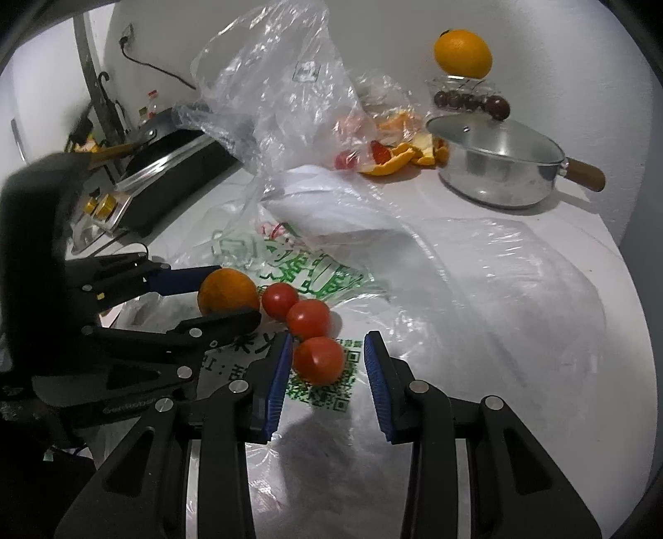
| the spot at (355, 458) camera distance | 10.4 cm |
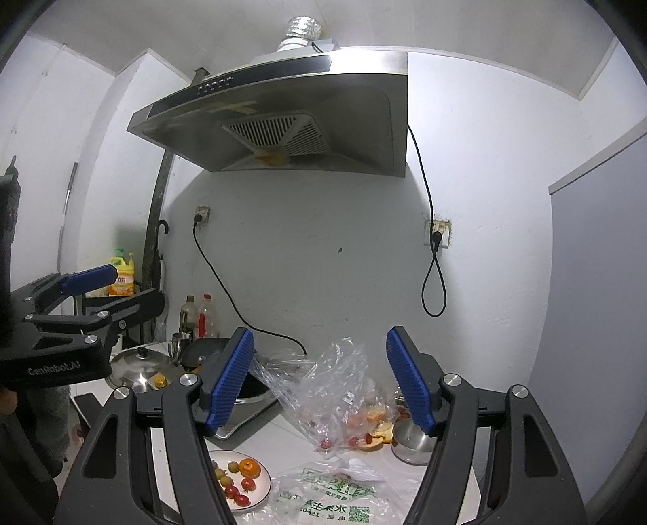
| the spot at (456, 224) camera distance | 76.0 cm |
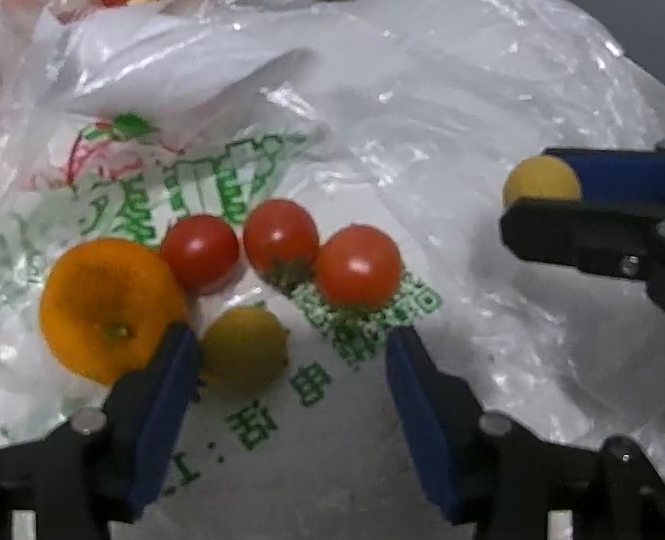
| the spot at (403, 145) camera distance | 17.9 cm |
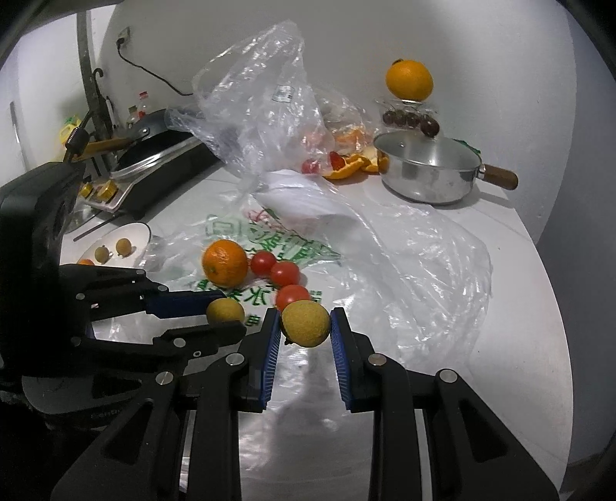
| the spot at (323, 132) camera distance | 33.0 cm |
